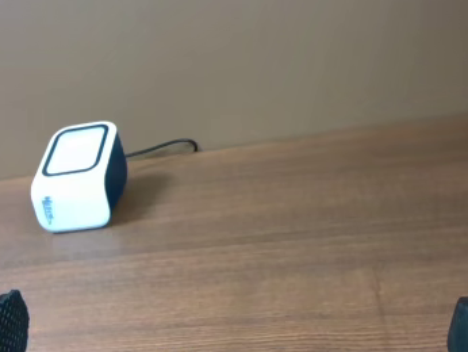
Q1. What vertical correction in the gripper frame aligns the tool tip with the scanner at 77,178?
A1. down by 15.5 centimeters

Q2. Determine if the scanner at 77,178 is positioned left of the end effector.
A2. yes

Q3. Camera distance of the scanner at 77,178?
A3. 48.9 centimeters

